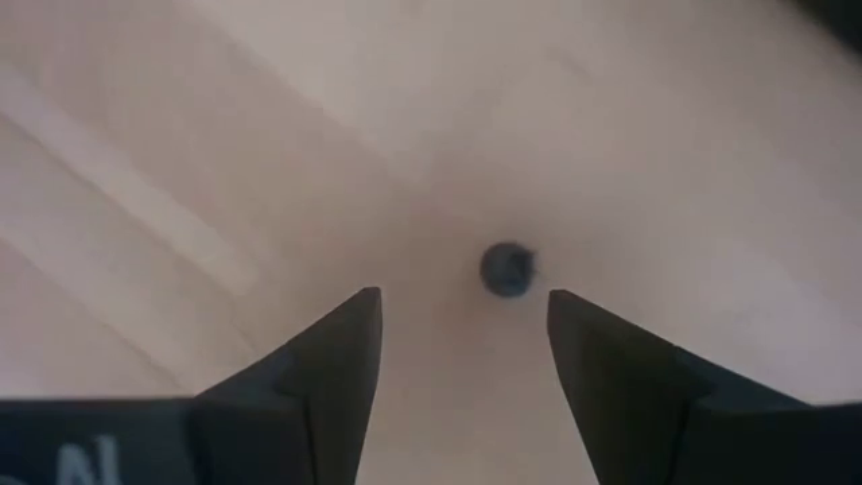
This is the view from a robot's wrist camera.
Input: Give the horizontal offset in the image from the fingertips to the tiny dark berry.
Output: Measured left/right from the fingertips, the tiny dark berry sits 12 millimetres to the right.
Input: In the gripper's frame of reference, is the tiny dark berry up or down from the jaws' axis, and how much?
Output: In the gripper's own frame, the tiny dark berry's up/down displacement from the approach line is 6 millimetres up.
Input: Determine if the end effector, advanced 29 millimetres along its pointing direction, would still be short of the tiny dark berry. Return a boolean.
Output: false
